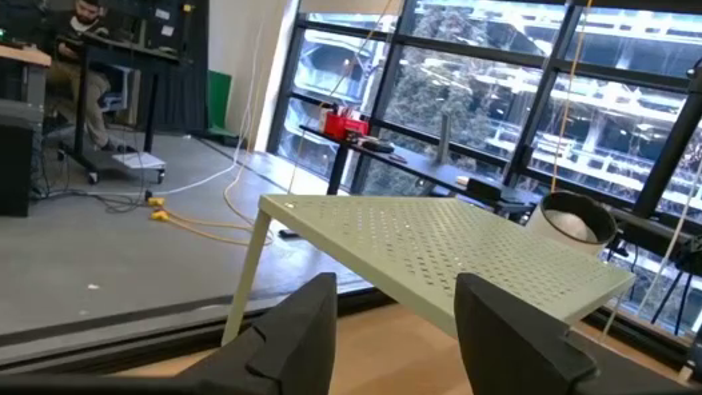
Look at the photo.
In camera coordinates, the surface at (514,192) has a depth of 2.47 metres.
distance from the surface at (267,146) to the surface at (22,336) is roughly 3.80 metres
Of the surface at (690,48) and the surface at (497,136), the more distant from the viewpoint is the surface at (497,136).
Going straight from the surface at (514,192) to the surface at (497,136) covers 1.16 metres.
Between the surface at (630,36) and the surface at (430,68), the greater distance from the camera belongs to the surface at (430,68).
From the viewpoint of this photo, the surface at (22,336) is 1.45 metres away.
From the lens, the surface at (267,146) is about 5.10 metres away.
